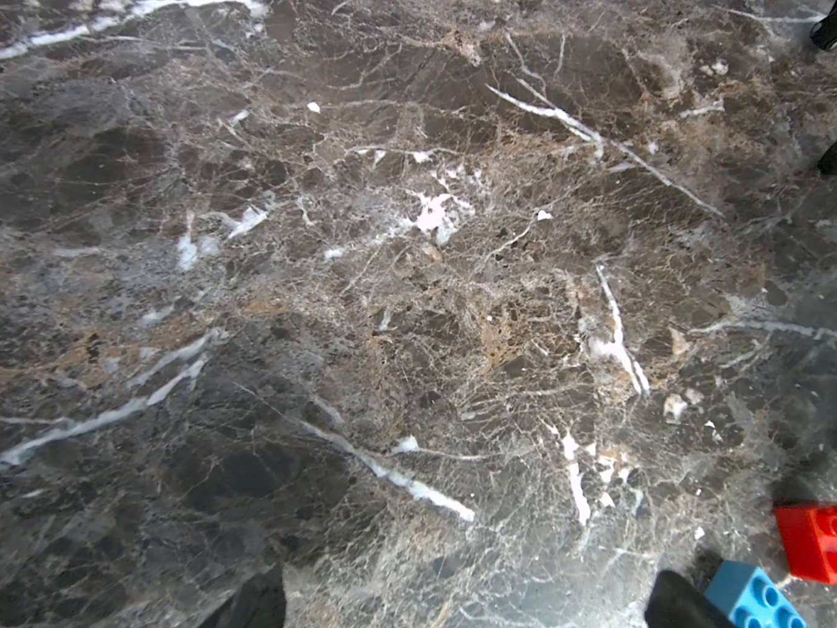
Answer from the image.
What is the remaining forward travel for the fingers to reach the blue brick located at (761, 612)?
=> Roughly 52 mm.
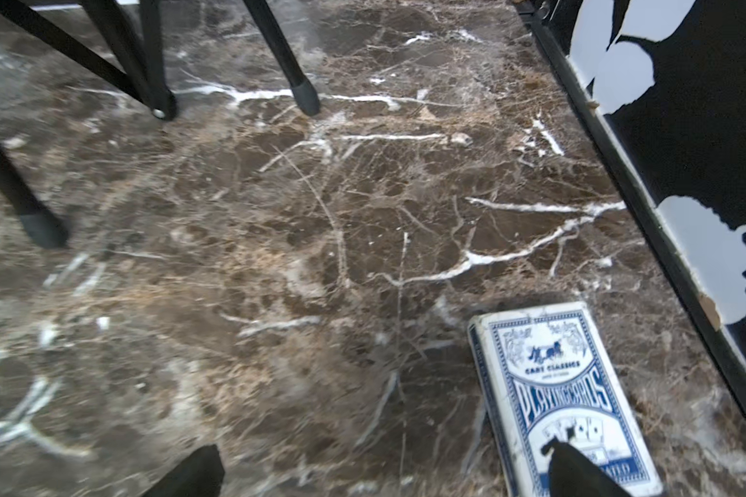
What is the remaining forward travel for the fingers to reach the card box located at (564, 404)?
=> Roughly 61 mm.
